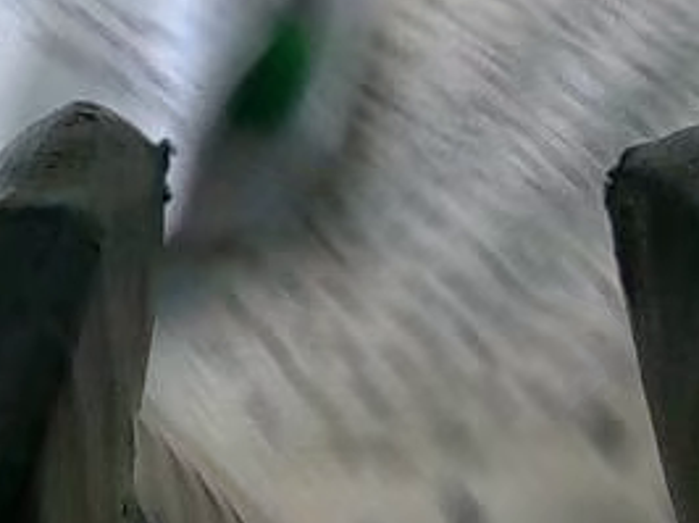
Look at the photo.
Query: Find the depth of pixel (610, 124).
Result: It's roughly 6.9 inches from the lens.
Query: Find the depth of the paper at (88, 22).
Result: It's roughly 5.8 inches from the lens.
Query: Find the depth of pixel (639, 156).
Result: It's roughly 3.9 inches from the lens.
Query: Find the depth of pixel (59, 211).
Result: It's roughly 3.0 inches from the lens.
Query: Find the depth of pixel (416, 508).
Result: It's roughly 5.6 inches from the lens.
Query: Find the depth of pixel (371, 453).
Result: It's roughly 5.7 inches from the lens.
